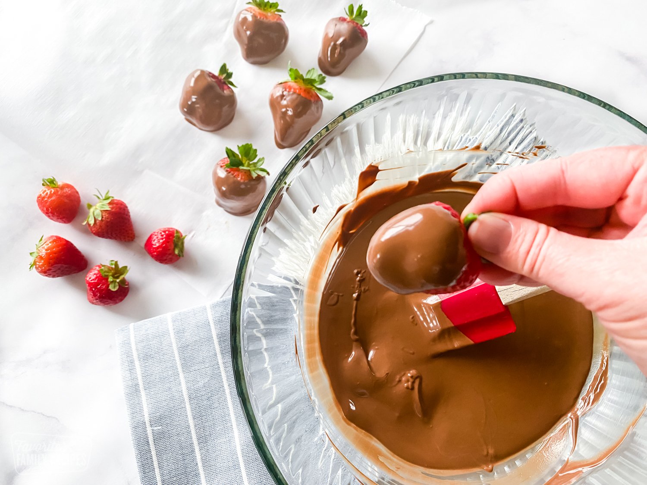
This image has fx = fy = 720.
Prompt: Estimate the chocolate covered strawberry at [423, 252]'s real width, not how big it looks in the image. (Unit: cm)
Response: 3.6cm

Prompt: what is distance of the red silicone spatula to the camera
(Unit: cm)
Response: 35.2cm

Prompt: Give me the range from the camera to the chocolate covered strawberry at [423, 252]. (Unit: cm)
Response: 29.3cm

